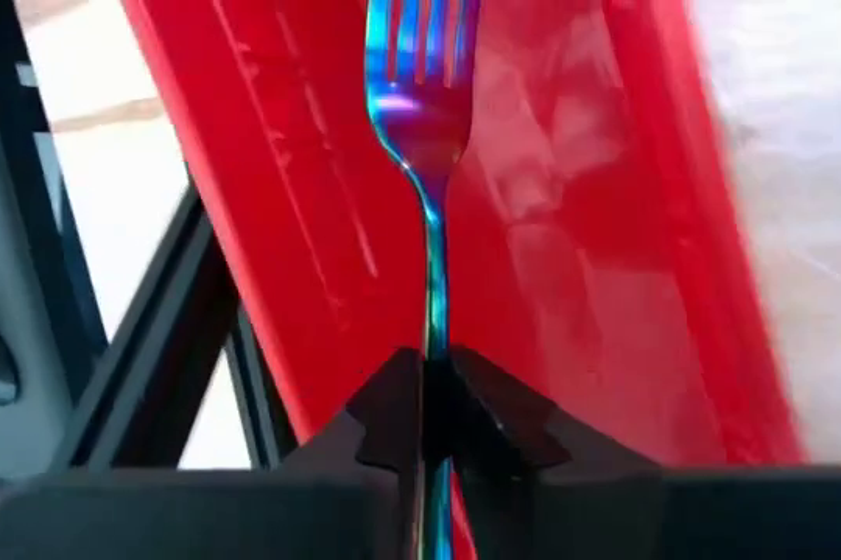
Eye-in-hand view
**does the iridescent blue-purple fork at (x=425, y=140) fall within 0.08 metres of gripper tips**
Yes

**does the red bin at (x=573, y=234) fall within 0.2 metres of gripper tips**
Yes

